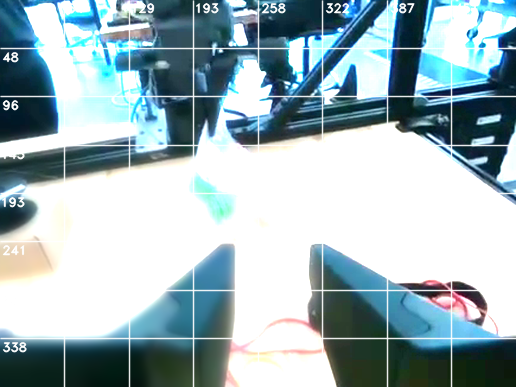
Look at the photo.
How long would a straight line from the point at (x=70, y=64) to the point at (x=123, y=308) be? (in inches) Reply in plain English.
The distance is about 179.5 in.
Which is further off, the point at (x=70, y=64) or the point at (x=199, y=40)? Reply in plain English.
Probably the point at (x=70, y=64).
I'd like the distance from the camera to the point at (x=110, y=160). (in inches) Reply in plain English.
I'd estimate 23.5 in.
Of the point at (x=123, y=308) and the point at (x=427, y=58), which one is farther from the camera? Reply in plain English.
The point at (x=427, y=58) sits farther back.
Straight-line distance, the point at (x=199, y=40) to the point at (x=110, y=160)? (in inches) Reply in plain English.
Somewhere around 12.5 in.
